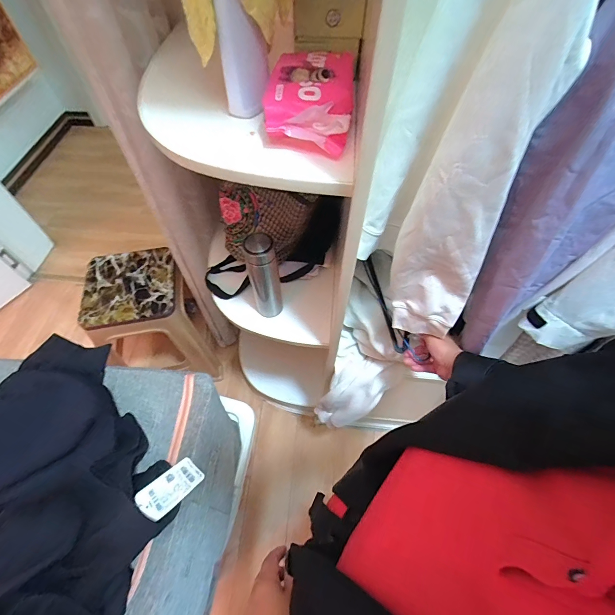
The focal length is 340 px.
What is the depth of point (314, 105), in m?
0.425
